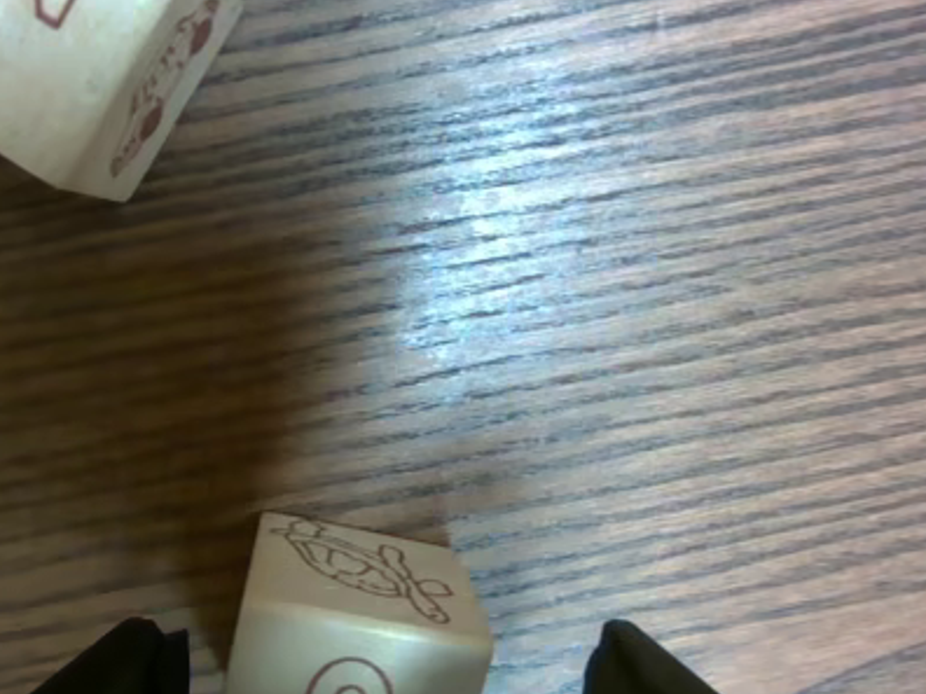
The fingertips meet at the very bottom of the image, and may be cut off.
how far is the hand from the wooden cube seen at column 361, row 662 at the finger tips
The wooden cube seen at column 361, row 662 is 9 mm away.
